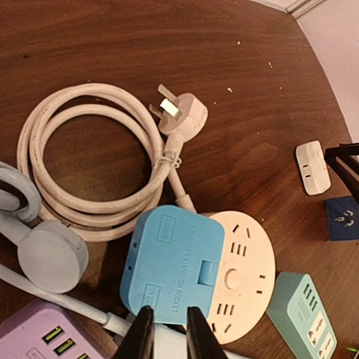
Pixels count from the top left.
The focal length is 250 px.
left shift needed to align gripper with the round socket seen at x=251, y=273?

No

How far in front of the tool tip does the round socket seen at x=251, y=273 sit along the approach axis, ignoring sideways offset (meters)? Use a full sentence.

Along the tool axis, the round socket seen at x=251, y=273 sits beyond the tool tip by 0.073 meters.

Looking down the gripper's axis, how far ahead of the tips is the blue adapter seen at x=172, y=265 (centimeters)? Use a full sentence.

Only counting the approach direction, the blue adapter seen at x=172, y=265 is forward of the fingertip plane by 3.8 centimeters.

